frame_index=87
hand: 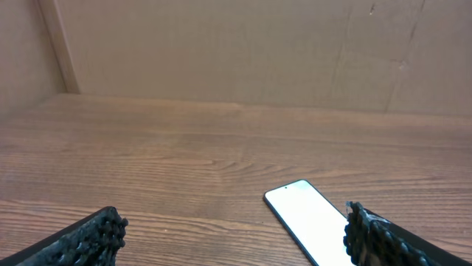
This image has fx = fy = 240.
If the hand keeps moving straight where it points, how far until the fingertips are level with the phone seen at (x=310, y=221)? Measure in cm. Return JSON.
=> {"value_cm": 15.0}
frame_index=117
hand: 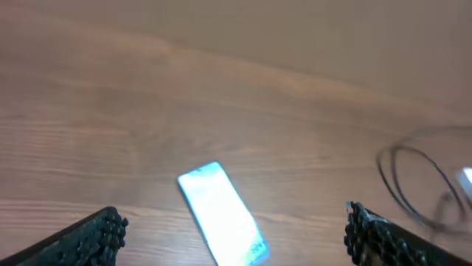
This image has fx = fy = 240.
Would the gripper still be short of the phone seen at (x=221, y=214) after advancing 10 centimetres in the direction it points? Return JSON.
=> {"value": true}
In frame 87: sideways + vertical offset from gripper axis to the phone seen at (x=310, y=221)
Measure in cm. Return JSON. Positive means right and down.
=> {"right_cm": 9.4, "down_cm": 15.8}
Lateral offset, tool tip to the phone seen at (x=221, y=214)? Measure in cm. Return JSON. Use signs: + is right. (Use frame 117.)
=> {"right_cm": -2.2}
